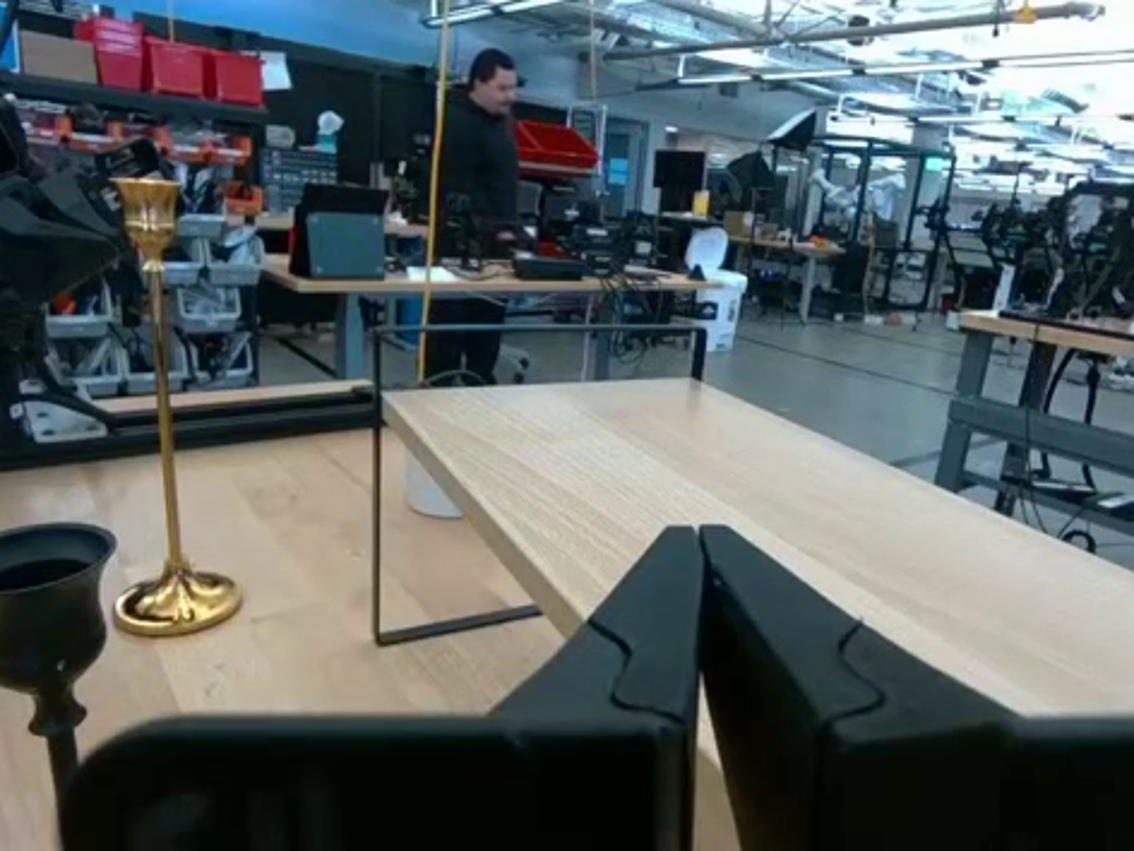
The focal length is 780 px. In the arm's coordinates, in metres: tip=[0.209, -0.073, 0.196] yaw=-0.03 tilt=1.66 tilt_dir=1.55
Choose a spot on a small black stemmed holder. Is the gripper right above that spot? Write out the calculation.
Small black stemmed holder: pixel (20, 575)
Where the gripper would land: below the image
Offset right in the image ≈ -0.145 m
Offset up in the image ≈ 0.058 m
Image right, in the arm's axes = (cos(yaw), sin(yaw)) = (cos(-0.03), sin(-0.03)) = (1.000, -0.030)
Image up, in the arm's axes = (-sin(yaw), cos(yaw)) = (0.030, 1.000)
Move = offset right × image right + offset up × image up = -0.145 × (1.000, -0.030) + 0.058 × (0.030, 1.000) = (-0.143, 0.062) m
Goal = tip + move = (0.209, -0.073) + (-0.143, 0.062) = (0.066, -0.011) m
Length of the move = √((-0.143)² + 0.062²) = 0.156 m
Lined up (within 0.02 m)? 0.156 ≥ 0.02, so no
